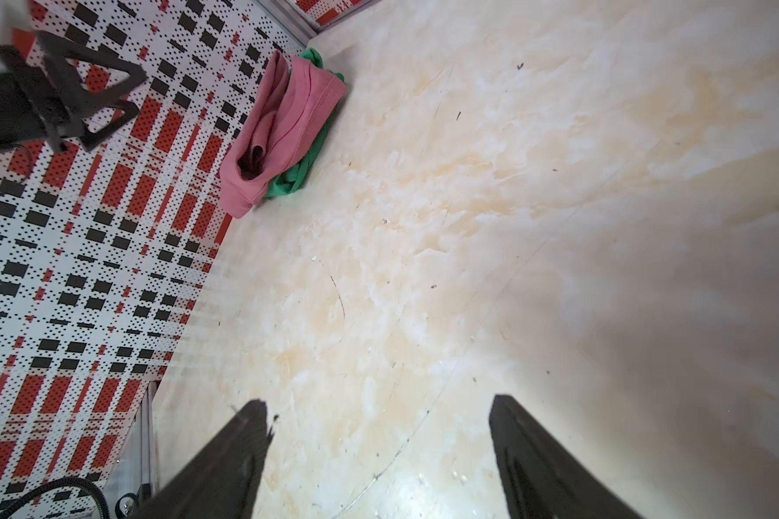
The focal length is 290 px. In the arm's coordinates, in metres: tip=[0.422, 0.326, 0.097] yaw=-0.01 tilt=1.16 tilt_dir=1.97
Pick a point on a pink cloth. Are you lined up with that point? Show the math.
Pink cloth: at (290, 113)
Spot straight below the gripper: (486, 426)
Gap right in the image ≈ -0.153 m
Gap up in the image ≈ 0.311 m
Image right, in the arm's axes = (cos(yaw), sin(yaw)) = (cos(-0.01), sin(-0.01)) = (1.000, -0.010)
Image up, in the arm's axes = (-sin(yaw), cos(yaw)) = (0.010, 1.000)
Move = gap right × image right + gap up × image up = -0.153 × (1.000, -0.010) + 0.311 × (0.010, 1.000) = (-0.150, 0.313) m
Target = tip + move = (0.422, 0.326) + (-0.150, 0.313) = (0.272, 0.639) m
Distance to move = √((-0.150)² + 0.313²) = 0.347 m
Lined up (within 0.02 m)? 0.347 ≥ 0.02, so no
